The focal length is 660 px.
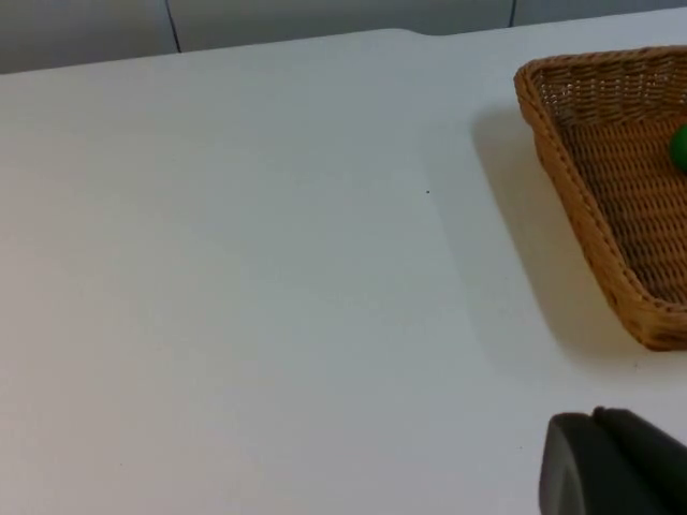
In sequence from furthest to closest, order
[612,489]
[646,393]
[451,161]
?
[451,161]
[646,393]
[612,489]

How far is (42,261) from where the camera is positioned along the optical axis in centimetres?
54.6

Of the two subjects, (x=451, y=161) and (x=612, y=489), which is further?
(x=451, y=161)

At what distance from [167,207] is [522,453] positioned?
359mm

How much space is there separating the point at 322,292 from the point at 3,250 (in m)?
0.274

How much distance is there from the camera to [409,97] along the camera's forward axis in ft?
2.234

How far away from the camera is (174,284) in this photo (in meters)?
0.523

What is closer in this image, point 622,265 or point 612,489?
point 612,489

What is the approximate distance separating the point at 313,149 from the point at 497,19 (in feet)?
1.121

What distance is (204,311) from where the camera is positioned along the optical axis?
50.3 centimetres

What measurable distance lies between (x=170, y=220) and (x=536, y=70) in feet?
1.151

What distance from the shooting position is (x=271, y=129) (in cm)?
65.6

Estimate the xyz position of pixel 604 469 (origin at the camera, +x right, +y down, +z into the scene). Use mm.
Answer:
(35, 28, 91)

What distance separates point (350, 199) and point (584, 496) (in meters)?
0.503

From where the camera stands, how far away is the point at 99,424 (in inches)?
17.42

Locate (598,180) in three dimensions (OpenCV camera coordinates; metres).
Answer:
(0.216, -0.077, 0.572)

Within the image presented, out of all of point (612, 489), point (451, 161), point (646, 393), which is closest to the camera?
point (612, 489)

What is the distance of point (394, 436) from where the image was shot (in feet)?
1.406

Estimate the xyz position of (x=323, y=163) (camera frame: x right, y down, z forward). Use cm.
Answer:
(-2.2, -9.9, 61.6)

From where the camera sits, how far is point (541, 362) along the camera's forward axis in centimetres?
46.1

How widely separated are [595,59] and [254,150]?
0.321m

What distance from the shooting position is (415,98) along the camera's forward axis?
67.9cm
